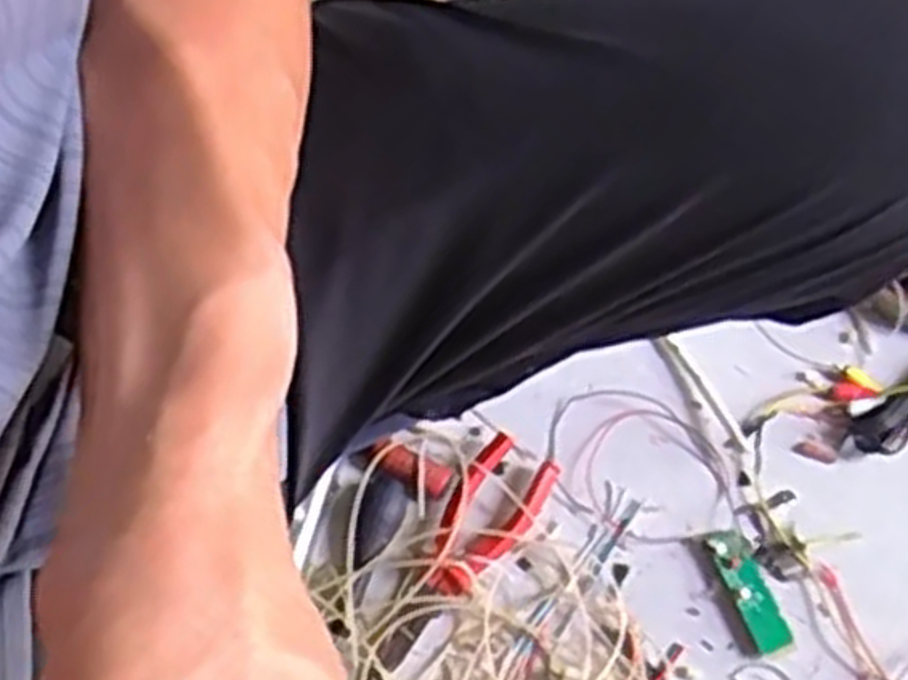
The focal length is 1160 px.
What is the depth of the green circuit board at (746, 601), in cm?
76.8
